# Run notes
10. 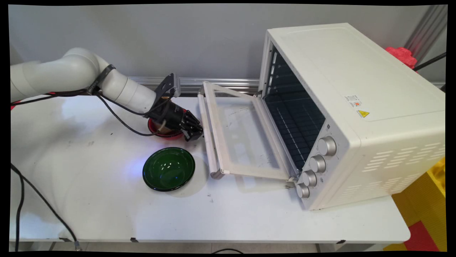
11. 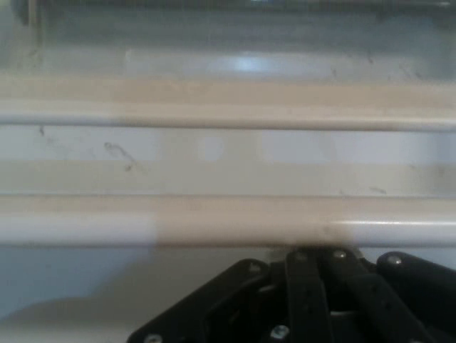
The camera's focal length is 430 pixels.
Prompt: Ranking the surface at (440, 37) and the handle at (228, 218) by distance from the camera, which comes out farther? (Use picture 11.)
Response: The surface at (440, 37) is the farther one.

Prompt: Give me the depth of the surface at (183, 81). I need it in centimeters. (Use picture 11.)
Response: Roughly 15.6 centimeters from the viewpoint.

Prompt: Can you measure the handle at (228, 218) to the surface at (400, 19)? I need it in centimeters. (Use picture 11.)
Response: Looks like 31.2 centimeters.

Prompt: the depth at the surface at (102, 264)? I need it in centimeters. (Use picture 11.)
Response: Approximately 26.8 centimeters.

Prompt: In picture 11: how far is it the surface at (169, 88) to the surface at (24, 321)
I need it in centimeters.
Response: The distance is about 18.0 centimeters.

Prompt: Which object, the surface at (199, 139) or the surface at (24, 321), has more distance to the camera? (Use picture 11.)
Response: The farther one is the surface at (199, 139).

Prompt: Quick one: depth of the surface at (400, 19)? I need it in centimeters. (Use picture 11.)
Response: Depth: 38.6 centimeters.

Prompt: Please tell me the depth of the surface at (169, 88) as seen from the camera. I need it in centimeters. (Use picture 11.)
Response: Its depth is about 15.2 centimeters.

